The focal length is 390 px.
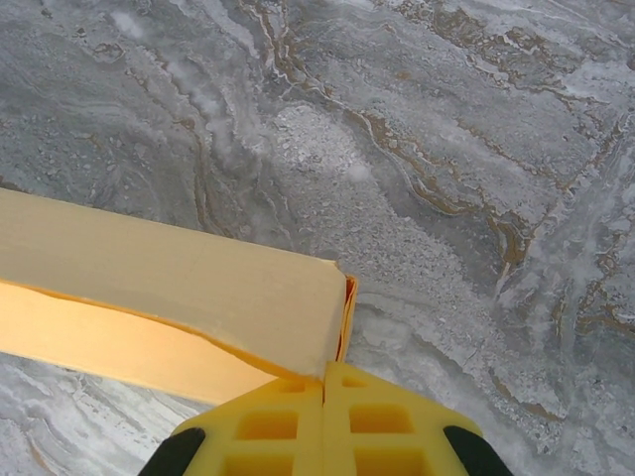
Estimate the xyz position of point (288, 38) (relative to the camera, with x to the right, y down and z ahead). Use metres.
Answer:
(-0.021, -0.136, 0.261)

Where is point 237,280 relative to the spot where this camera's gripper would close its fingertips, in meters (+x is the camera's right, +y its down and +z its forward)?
(-0.023, -0.024, 0.010)

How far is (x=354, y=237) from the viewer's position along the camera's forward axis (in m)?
0.219

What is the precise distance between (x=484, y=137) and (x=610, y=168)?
2.85 inches

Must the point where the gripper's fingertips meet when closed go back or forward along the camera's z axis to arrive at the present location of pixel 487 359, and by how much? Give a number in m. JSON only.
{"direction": "forward", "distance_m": 0.103}

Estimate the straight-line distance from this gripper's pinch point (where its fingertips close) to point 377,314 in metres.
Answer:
0.117

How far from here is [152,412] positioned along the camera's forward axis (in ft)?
0.653

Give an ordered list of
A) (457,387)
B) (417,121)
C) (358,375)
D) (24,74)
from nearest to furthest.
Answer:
(358,375) → (457,387) → (417,121) → (24,74)

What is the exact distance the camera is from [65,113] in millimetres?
255

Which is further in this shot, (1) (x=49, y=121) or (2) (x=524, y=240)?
(1) (x=49, y=121)

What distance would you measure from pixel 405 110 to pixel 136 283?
7.69 inches

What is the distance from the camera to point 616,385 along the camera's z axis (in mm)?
189

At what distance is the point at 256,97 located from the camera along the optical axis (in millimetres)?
249

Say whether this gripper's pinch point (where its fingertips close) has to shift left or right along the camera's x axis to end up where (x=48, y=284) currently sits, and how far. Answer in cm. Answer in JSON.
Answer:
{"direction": "left", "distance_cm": 6.9}

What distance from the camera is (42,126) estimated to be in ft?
0.831

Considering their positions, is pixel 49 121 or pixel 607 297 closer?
pixel 607 297

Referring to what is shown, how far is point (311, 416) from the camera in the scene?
0.221ft

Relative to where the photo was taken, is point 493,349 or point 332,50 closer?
point 493,349

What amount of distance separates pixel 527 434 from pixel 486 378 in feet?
0.101

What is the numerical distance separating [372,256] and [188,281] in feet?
0.428

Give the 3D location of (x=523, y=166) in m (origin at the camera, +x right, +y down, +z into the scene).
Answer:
(0.119, -0.042, 0.225)

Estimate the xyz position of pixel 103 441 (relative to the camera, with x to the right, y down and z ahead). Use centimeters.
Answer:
(-11.0, 10.4, 19.6)

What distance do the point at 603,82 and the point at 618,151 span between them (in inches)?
1.86

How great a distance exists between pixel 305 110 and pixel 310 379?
0.196m

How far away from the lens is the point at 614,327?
197 mm

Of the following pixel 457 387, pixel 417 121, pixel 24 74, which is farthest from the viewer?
pixel 24 74

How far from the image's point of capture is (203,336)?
0.299ft
